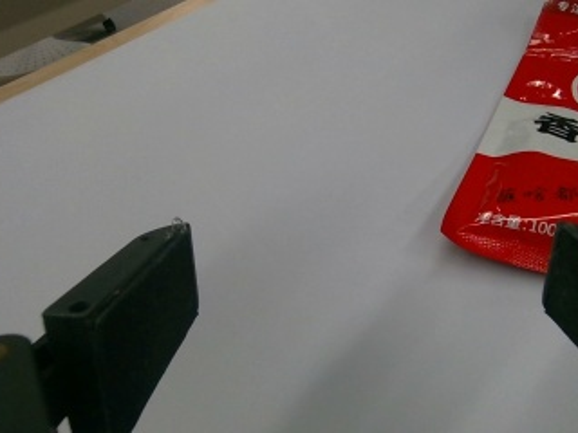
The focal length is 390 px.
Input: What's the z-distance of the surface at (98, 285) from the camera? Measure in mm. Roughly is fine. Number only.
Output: 70
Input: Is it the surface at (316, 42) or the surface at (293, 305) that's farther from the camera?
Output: surface at (316, 42)
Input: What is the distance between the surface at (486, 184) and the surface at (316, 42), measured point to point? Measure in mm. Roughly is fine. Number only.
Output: 200
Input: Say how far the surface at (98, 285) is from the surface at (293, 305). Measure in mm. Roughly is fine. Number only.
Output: 112
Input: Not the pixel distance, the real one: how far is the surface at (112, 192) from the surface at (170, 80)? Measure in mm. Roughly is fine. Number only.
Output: 119
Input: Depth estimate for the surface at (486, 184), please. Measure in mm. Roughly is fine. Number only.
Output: 177
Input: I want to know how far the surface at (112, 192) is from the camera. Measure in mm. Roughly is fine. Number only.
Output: 248
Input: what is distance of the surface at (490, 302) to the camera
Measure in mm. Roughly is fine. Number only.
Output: 154
